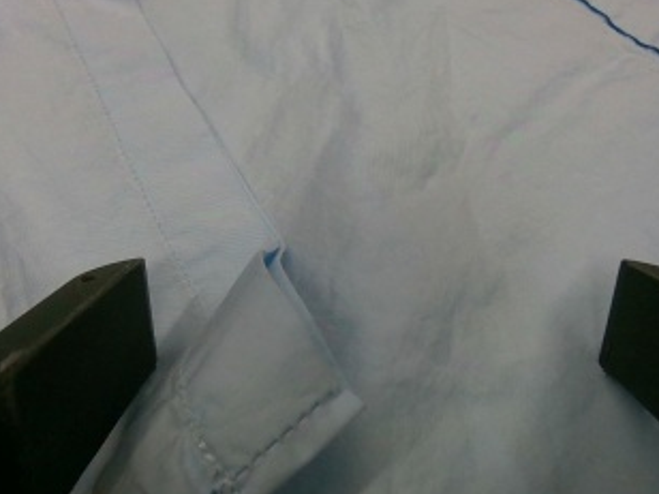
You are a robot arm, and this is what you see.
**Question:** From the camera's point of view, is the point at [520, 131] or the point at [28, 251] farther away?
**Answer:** The more distant is the point at [520, 131].

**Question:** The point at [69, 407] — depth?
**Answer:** Looks like 6.9 cm.

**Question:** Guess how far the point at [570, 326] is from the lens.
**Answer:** Close to 11.8 cm.

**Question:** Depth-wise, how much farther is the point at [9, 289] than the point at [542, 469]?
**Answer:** Estimated 4.0 cm.

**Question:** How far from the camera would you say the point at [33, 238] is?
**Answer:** Roughly 14.5 cm from the viewpoint.

